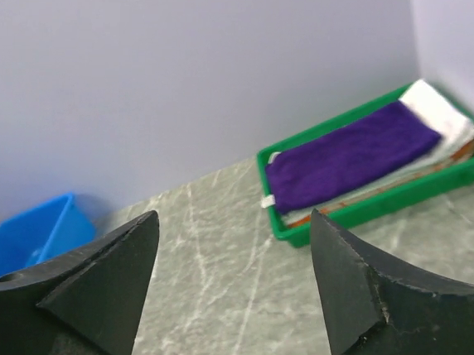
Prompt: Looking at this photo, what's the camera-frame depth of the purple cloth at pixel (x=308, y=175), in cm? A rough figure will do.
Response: 60 cm

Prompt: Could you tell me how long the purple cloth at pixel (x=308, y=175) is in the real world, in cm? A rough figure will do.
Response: 29 cm

